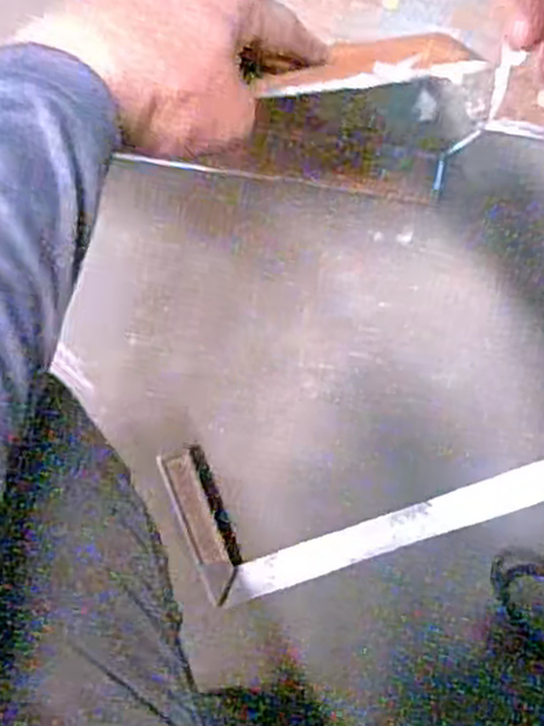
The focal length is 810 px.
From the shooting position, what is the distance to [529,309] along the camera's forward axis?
63.0cm

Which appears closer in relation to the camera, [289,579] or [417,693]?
[417,693]

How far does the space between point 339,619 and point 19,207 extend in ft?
1.422

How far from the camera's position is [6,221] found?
11.74 inches

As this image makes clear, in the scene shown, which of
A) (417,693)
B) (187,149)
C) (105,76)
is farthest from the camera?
(417,693)

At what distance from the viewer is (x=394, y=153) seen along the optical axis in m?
0.636

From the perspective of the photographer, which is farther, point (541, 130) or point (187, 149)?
point (541, 130)

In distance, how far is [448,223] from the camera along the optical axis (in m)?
0.640

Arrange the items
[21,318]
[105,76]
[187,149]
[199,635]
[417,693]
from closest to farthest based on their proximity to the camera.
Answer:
[21,318] → [105,76] → [187,149] → [417,693] → [199,635]

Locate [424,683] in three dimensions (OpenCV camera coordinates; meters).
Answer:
(0.114, 0.239, 0.568)

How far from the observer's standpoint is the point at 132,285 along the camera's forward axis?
0.657 meters

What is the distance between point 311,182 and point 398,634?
348mm

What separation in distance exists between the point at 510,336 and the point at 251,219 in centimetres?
21.8

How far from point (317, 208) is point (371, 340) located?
10.8cm

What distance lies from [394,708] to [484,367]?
0.904 ft

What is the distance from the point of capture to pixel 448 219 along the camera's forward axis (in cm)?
64.0

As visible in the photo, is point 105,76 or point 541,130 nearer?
point 105,76

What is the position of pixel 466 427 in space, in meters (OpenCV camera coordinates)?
(0.159, 0.054, 0.656)

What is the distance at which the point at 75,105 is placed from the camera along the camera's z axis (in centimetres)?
32.1

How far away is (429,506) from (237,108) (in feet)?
1.150

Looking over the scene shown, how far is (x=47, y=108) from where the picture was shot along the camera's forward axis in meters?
0.318

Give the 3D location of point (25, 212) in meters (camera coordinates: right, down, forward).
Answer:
(-0.083, -0.048, 0.303)

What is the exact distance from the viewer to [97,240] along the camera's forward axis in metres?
0.640
